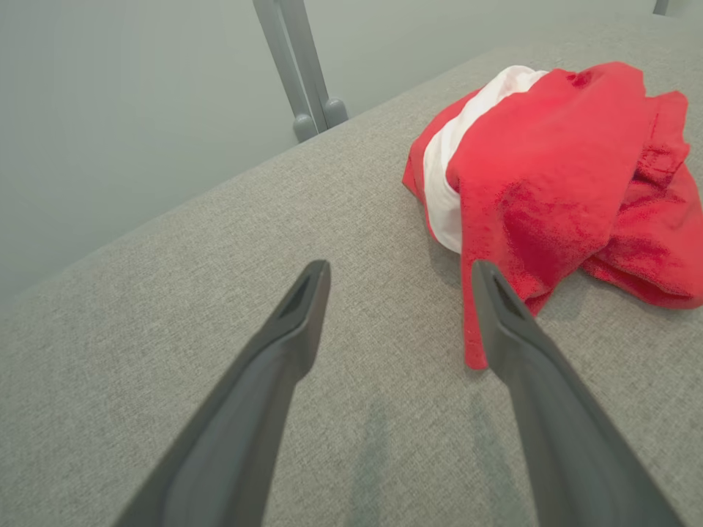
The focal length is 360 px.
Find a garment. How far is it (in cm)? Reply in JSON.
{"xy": [547, 176], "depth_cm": 14.7}
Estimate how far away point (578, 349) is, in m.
0.18
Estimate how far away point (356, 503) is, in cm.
14.9
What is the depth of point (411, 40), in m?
0.70
